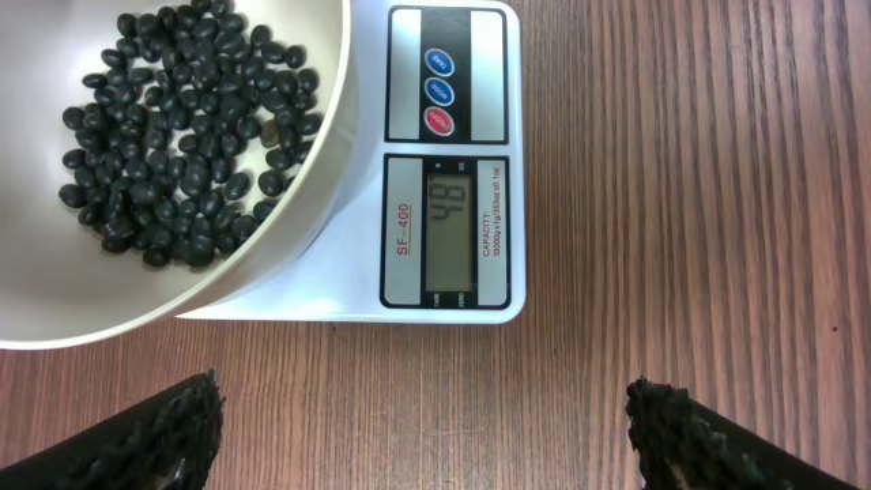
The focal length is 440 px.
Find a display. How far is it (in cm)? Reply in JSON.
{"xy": [449, 185], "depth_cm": 19.6}
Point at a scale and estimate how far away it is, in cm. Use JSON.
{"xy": [413, 259], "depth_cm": 19.1}
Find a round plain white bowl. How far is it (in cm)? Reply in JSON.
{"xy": [79, 294], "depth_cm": 15.8}
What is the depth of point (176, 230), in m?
0.176
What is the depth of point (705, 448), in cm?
7.5
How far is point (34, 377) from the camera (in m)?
0.220
